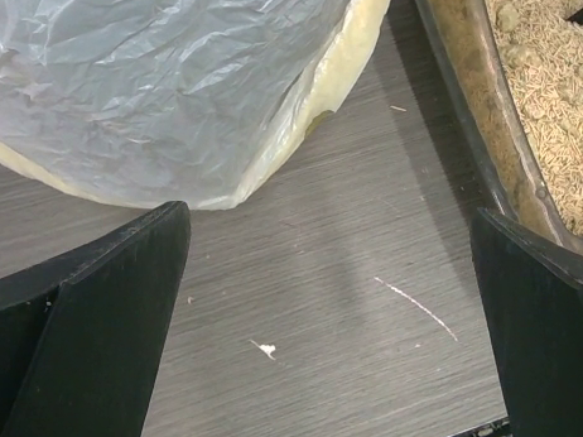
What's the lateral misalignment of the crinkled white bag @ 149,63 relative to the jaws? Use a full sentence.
Seen from the wrist camera, the crinkled white bag @ 149,63 is offset from the fingertips by 5.8 centimetres left.
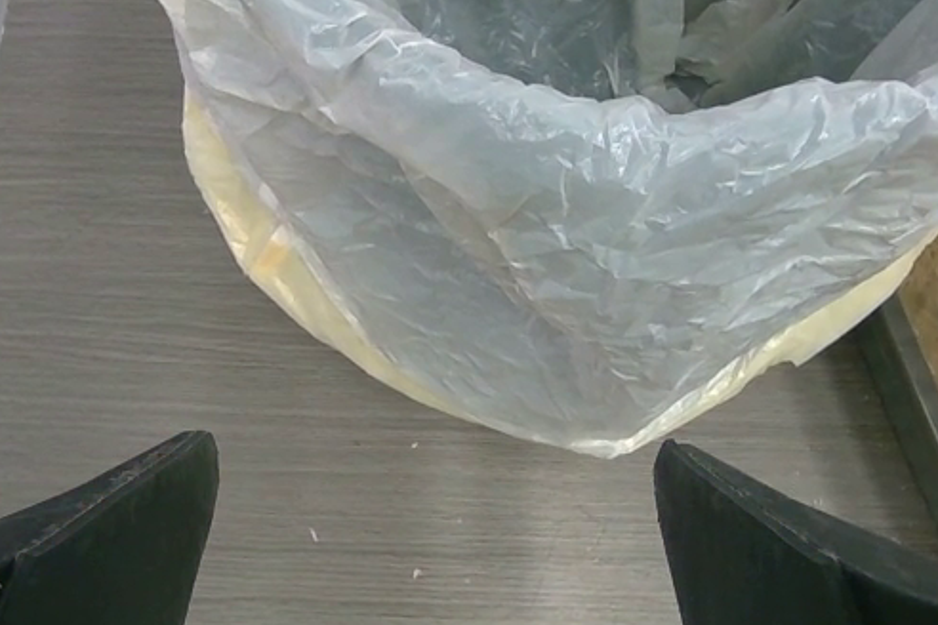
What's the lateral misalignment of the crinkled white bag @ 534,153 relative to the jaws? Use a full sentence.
Seen from the wrist camera, the crinkled white bag @ 534,153 is offset from the fingertips by 1.8 centimetres right.
